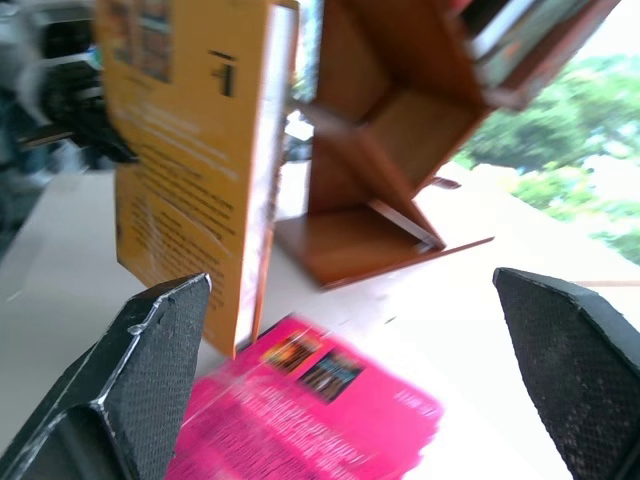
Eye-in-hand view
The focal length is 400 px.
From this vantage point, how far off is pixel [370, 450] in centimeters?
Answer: 26.3 centimetres.
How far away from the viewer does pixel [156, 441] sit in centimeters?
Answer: 7.0 centimetres.
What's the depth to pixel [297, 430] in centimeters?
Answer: 27.3 centimetres.
